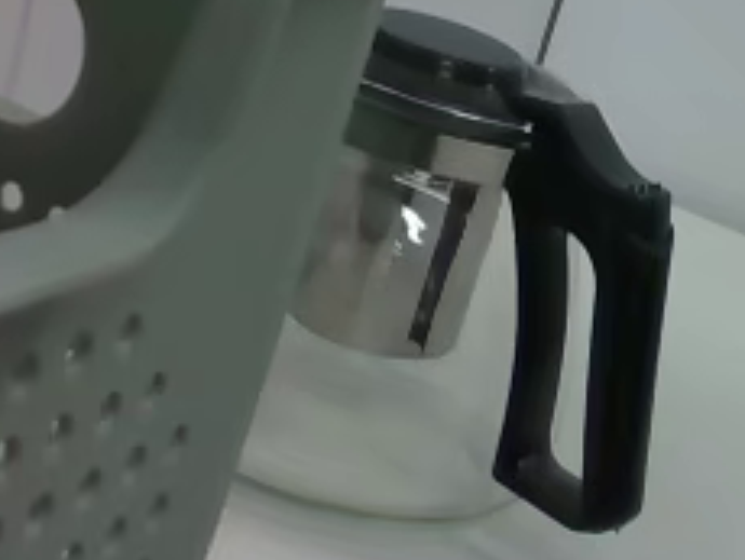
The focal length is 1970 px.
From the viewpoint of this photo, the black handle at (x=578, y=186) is 48.2 centimetres away.
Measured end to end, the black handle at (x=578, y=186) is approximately 10.8 centimetres.
